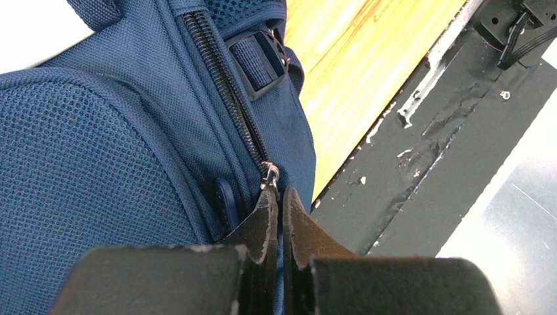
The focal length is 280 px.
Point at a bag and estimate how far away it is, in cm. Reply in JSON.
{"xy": [154, 123], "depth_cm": 11.4}
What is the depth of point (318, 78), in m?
0.234
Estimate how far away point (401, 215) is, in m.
0.244
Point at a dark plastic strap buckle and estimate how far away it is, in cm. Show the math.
Location: (265, 44)
Opposite edges: (248, 31), (272, 88)
Apparent size = √((272 - 248)² + (88 - 31)²) = 62 px
Actual size ≈ 3.1 cm
Depth = focal length · actual size / apparent size = 280 · 3.1 / 62 = 14.0 cm
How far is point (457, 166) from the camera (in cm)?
24.9
